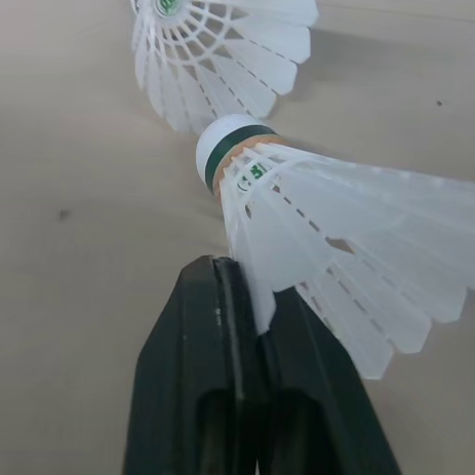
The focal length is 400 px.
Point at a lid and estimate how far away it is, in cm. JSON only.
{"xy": [234, 128], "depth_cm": 11.8}
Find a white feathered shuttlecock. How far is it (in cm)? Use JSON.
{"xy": [220, 46], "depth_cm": 14.6}
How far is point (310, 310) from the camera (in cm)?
7.2
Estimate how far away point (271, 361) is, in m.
0.061
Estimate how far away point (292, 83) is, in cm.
14.5
